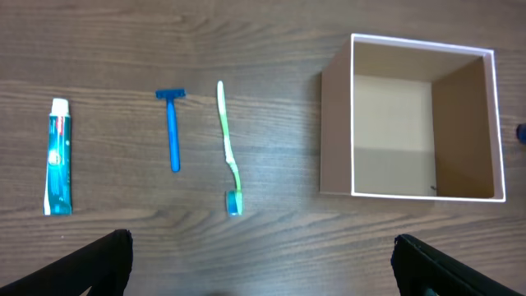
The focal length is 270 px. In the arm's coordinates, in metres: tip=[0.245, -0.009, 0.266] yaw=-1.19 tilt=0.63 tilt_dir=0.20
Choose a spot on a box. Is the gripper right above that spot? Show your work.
Box: at (412, 148)
Where the gripper would land: (236, 205)
Error right in the picture ≈ 0.267 m
Error up in the picture ≈ 0.087 m
Picture right, in the arm's axes = (cos(yaw), sin(yaw)) = (cos(-1.19), sin(-1.19)) = (0.372, -0.928)
Picture up, in the arm's axes = (-sin(yaw), cos(yaw)) = (0.928, 0.372)
Move = error right · picture right + error up · picture up = 0.267 · (0.372, -0.928) + 0.087 · (0.928, 0.372) = (0.180, -0.215) m
New position = tip + move = (0.245, -0.009) + (0.180, -0.215) = (0.425, -0.224) m
Distance to move = √(0.180² + (-0.215)²) = 0.280 m
Lined up (within 0.02 m)? 0.280 ≥ 0.02, so no
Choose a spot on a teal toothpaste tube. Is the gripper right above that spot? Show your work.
Teal toothpaste tube: at (57, 196)
Where the gripper would land: (236, 205)
Error right in the picture ≈ -0.223 m
Error up in the picture ≈ 0.011 m
Picture right, in the arm's axes = (cos(yaw), sin(yaw)) = (cos(-1.19), sin(-1.19)) = (0.372, -0.928)
Picture up, in the arm's axes = (-sin(yaw), cos(yaw)) = (0.928, 0.372)
Move = error right · picture right + error up · picture up = -0.223 · (0.372, -0.928) + 0.011 · (0.928, 0.372) = (-0.073, 0.211) m
New position = tip + move = (0.245, -0.009) + (-0.073, 0.211) = (0.172, 0.202) m
Distance to move = √((-0.073)² + 0.211²) = 0.223 m
Lined up (within 0.02 m)? 0.223 ≥ 0.02, so no
